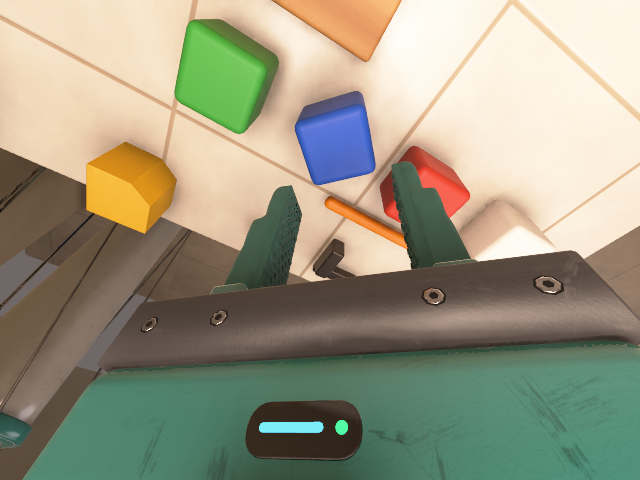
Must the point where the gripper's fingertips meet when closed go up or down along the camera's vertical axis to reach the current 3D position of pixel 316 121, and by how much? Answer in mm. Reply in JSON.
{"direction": "up", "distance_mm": 52}

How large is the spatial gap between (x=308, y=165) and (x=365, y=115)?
5.2 centimetres

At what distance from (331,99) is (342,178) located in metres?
0.060

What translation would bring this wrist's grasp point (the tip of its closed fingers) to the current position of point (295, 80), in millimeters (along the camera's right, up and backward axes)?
(-31, 96, -62)

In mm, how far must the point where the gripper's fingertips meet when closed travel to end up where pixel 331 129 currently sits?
59

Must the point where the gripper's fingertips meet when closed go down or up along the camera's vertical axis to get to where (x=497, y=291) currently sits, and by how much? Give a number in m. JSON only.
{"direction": "down", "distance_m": 0.037}

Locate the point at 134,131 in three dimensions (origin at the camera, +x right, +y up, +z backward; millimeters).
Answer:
(-165, 96, -246)

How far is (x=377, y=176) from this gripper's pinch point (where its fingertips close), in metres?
0.119

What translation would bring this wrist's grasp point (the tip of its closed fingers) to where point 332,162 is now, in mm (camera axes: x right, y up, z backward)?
(-4, 29, -49)

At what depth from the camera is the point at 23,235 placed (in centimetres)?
114.9

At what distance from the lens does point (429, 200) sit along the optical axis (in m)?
0.105

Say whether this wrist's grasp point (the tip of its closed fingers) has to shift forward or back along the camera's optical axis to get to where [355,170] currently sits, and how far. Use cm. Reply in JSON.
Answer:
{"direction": "forward", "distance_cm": 5.2}

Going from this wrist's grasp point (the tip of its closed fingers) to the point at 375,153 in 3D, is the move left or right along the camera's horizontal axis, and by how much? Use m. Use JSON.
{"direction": "right", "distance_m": 0.036}

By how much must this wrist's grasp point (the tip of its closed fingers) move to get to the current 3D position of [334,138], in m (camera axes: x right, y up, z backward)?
(-0.003, 0.042, -0.038)

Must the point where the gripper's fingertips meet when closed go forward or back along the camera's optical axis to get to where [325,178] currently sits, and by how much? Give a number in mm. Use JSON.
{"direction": "forward", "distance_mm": 57}

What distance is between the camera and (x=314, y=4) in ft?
0.572

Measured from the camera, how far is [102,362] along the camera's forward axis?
67mm

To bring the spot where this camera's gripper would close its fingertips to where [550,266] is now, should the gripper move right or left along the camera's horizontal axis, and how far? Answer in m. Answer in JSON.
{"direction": "right", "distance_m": 0.034}

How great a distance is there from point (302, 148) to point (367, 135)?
46 millimetres

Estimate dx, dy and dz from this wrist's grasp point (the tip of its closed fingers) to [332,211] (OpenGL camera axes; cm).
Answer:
(0.0, 0.3, -13.5)
